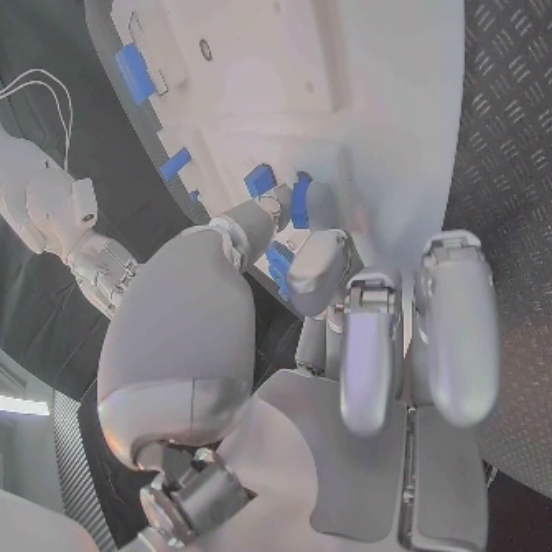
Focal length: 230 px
Q: Could you figure out which of pixel x=271, y=2 and pixel x=178, y=99 is farther away?
A: That's pixel x=178, y=99.
Q: Distance of pixel x=269, y=175 relative to pixel x=178, y=99? (Unit: cm)
A: They're about 15.0 cm apart.
Q: distance from pixel x=271, y=2 to pixel x=401, y=177? (Unit: cm)
A: About 8.6 cm apart.
Q: Of the two, pixel x=134, y=78 and pixel x=269, y=175, which is closest to the camera?
A: pixel x=269, y=175
